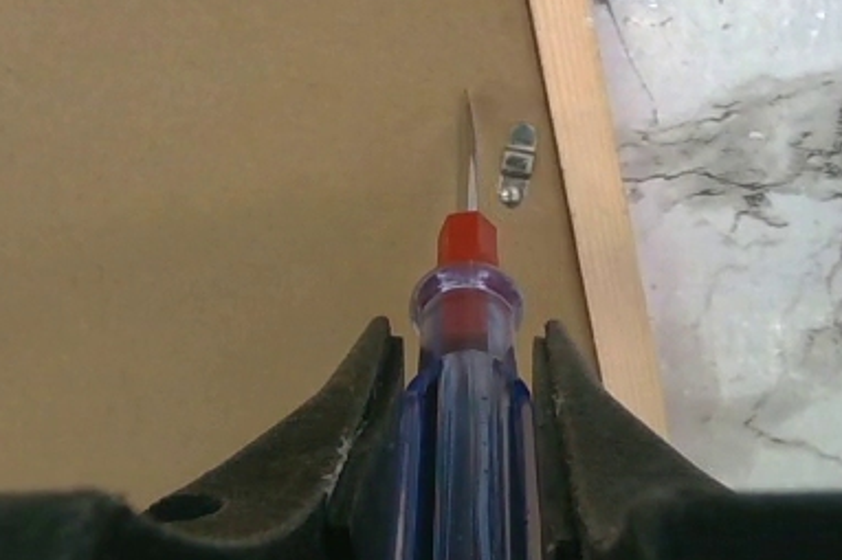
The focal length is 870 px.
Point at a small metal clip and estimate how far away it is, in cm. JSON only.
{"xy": [517, 159], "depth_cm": 24.0}
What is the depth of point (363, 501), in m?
0.076
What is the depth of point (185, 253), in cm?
24.2
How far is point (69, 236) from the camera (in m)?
0.241
